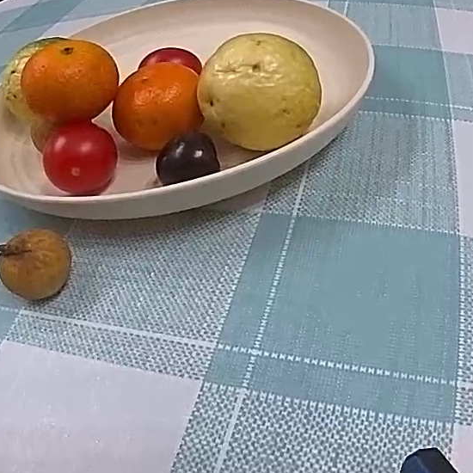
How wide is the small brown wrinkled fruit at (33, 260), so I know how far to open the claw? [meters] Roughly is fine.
0.03 m
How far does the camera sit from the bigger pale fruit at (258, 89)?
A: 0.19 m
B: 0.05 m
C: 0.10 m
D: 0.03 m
A
